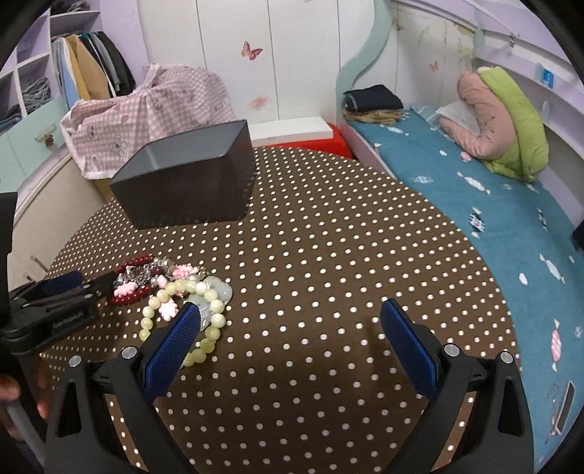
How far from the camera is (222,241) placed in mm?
193

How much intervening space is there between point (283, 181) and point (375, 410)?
0.746 ft

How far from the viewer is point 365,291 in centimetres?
14.8

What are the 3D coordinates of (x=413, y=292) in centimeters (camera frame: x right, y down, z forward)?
(9.0, 3.5, 14.1)

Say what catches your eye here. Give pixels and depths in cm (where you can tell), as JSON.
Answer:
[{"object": "bed", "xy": [475, 204], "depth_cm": 58.9}, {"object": "brown polka-dot tablecloth", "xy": [310, 255], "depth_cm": 17.3}, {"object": "open wardrobe", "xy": [91, 69]}]

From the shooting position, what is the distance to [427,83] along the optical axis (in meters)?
1.046

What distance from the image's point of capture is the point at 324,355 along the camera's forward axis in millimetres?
122

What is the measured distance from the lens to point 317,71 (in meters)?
1.063

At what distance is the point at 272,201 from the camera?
8.74 inches

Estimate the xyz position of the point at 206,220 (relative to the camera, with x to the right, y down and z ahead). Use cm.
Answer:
(-7.9, -2.2, 20.9)

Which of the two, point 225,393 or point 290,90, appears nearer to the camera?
point 225,393

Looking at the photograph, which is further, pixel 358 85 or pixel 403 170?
pixel 358 85

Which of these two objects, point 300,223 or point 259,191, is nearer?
point 300,223

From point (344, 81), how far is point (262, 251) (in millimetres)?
1390

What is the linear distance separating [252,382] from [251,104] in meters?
1.446

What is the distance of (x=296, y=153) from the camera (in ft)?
0.931

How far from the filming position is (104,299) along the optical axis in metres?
0.160

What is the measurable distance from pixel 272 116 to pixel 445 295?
1.431m
